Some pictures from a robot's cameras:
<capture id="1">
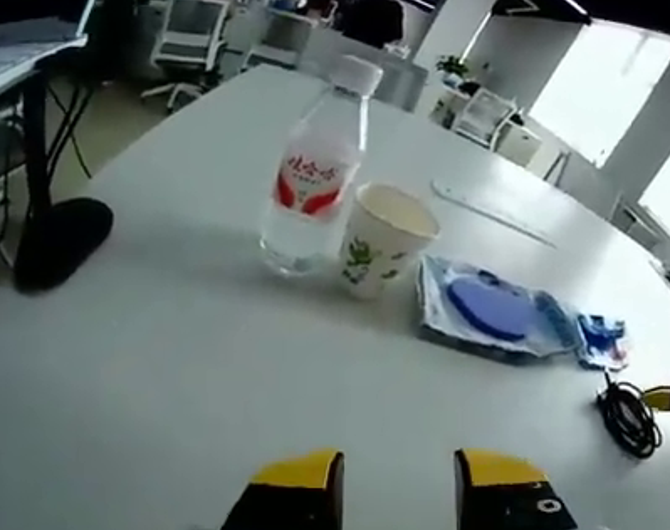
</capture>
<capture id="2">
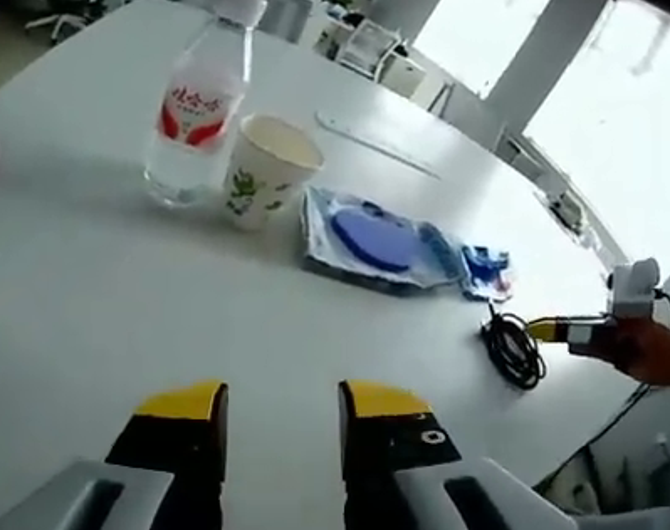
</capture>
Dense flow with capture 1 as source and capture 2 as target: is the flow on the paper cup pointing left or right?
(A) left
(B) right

A

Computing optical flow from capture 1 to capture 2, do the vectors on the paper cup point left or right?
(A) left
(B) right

A

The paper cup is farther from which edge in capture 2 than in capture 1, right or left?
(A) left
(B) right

B

